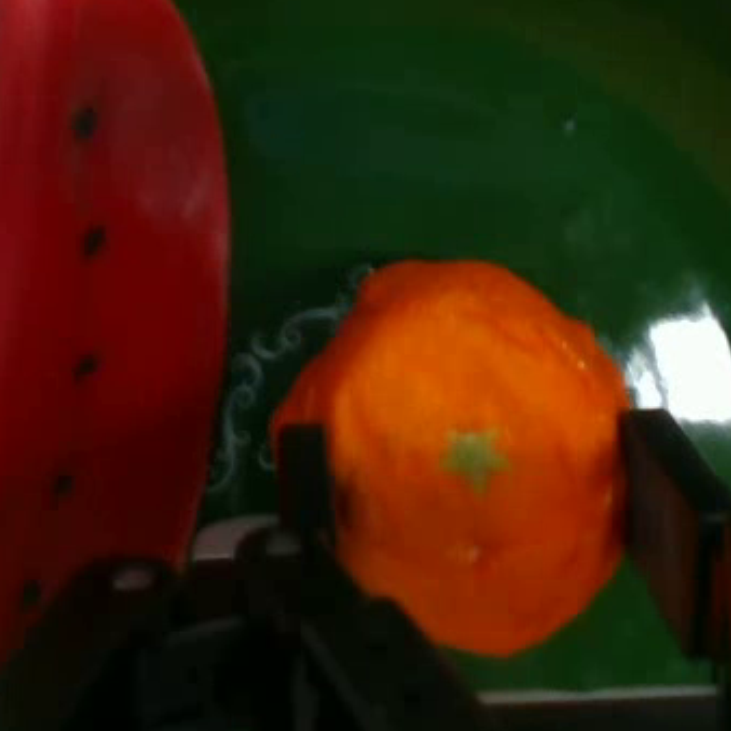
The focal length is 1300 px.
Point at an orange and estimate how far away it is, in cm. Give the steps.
Position in the image: (466, 401)
Edges: (327, 349), (617, 561)
Size in pixels = √((617 - 327)² + (561 - 349)²) = 359 px
Actual size ≈ 5.3 cm
Depth = focal length × actual size / size in pixels = 1300 × 5.3 / 359 = 19.2 cm
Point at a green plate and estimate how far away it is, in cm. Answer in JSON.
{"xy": [489, 44], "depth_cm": 23.1}
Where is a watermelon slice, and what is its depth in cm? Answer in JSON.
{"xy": [72, 327], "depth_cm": 18.8}
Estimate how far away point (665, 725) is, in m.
0.114
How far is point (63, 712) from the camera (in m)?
0.116
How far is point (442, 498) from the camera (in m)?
0.188
